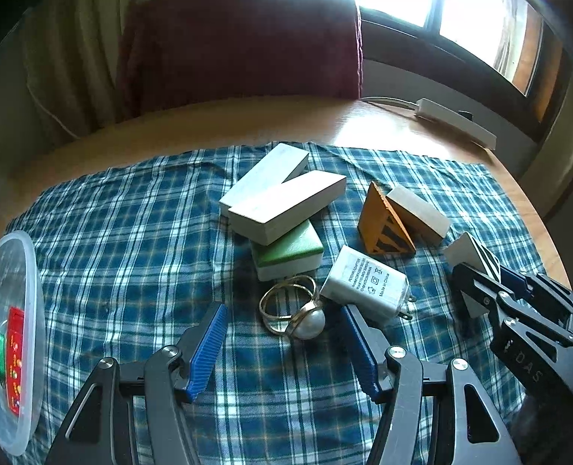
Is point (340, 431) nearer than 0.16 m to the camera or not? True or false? True.
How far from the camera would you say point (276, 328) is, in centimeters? 11.8 cm.
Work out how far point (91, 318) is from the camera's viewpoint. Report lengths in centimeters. 10.7 cm.
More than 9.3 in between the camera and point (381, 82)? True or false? True.
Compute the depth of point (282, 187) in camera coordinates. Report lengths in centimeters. 14.6 cm.
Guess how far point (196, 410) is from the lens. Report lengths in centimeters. 8.6 cm.
